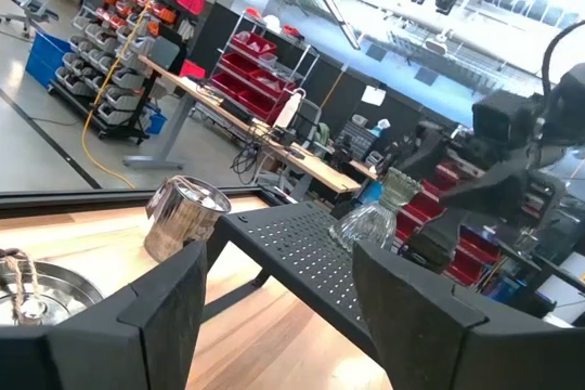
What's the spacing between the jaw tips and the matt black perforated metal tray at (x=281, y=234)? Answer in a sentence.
The distance from the fingertips to the matt black perforated metal tray at (x=281, y=234) is 0.181 metres.
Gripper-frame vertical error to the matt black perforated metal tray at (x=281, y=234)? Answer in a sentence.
The up/down offset of the matt black perforated metal tray at (x=281, y=234) from the tool axis, in gripper coordinates, is 0.071 metres down.
